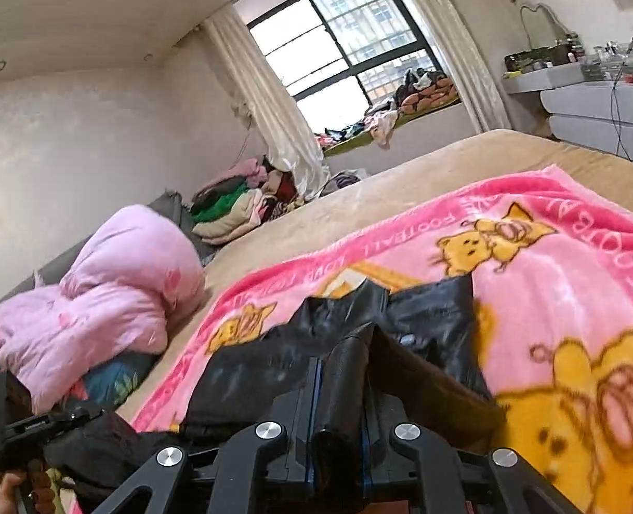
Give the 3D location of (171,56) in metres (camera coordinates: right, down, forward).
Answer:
(-1.617, -2.251, 2.758)

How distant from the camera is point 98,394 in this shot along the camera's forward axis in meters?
0.69

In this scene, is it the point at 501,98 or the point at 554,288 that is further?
the point at 501,98

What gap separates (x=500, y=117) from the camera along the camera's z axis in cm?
222.6

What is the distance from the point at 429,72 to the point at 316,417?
3.08 meters

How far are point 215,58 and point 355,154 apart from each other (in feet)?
5.84

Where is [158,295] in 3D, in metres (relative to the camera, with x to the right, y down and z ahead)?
(-0.538, 0.118, 0.987)

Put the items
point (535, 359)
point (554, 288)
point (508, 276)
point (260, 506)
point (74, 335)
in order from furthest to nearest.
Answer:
point (74, 335) > point (508, 276) > point (554, 288) > point (535, 359) > point (260, 506)

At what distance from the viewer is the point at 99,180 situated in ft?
6.43

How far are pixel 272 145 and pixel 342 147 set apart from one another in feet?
2.15

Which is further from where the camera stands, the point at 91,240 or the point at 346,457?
the point at 91,240

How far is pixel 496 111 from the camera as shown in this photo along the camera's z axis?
222.1 cm

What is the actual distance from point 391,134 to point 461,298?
8.852 ft

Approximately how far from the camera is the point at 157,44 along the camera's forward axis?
2.44 m

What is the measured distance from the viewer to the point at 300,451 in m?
0.07

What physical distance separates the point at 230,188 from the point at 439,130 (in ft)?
6.10

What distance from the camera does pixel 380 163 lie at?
2.85 m

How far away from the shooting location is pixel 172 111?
2832 millimetres

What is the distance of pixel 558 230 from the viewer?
390 millimetres

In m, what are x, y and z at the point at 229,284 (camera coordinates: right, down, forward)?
(-0.347, 0.104, 1.235)

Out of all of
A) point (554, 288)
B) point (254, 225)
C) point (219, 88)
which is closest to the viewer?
point (554, 288)

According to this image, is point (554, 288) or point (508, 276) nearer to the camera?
point (554, 288)

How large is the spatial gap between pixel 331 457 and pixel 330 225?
1.17 metres
